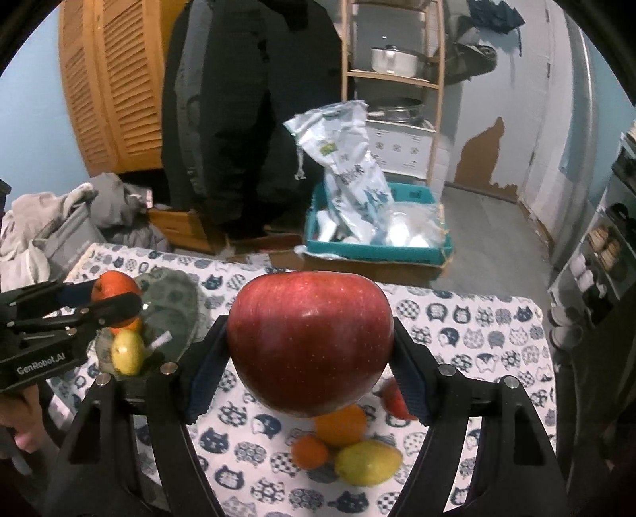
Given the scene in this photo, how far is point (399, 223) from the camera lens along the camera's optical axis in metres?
0.56

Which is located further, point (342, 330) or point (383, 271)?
point (383, 271)

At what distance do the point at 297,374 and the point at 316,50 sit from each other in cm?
78.9

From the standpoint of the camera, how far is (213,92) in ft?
1.50

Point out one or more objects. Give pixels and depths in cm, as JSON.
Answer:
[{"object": "big red apple", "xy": [312, 342], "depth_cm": 8.2}, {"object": "table", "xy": [497, 338], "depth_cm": 32.4}, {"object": "yellow lemon", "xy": [368, 461], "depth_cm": 19.2}]

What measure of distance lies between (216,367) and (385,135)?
730 mm

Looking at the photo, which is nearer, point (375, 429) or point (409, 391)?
point (409, 391)

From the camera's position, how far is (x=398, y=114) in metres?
0.68

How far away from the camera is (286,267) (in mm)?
824

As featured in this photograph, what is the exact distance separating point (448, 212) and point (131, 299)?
149.1 centimetres

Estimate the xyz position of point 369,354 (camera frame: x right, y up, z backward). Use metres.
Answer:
(0.024, -0.037, -0.087)

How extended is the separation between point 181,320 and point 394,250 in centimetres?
46.2

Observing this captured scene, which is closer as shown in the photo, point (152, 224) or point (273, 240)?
point (273, 240)

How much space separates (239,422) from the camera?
0.27 meters

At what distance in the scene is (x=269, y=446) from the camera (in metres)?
0.25

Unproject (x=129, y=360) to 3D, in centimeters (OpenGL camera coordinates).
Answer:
(-28.5, -16.5, -29.0)

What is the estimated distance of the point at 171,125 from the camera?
55.2 cm

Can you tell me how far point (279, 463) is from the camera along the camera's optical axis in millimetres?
231
